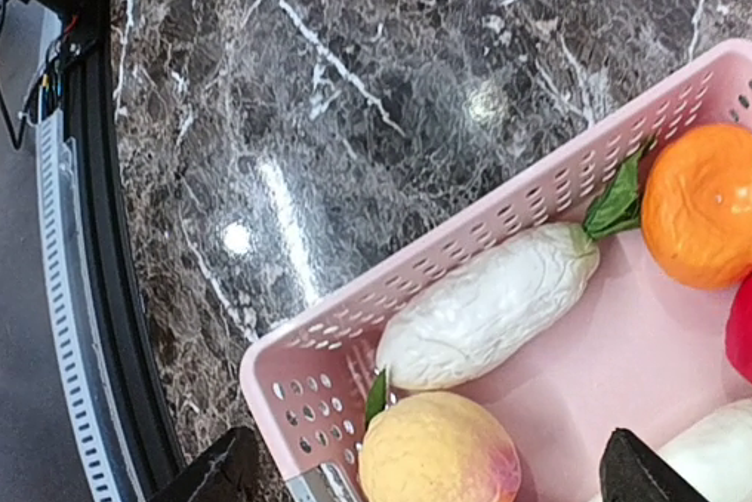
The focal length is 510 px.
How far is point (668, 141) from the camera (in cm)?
24.6
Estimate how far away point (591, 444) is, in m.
0.25
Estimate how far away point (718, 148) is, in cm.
21.3
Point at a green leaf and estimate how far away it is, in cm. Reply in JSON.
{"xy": [378, 397], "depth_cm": 24.5}
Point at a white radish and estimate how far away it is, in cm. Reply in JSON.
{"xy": [474, 319], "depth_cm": 23.2}
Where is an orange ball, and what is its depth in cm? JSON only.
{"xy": [714, 212], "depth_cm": 21.1}
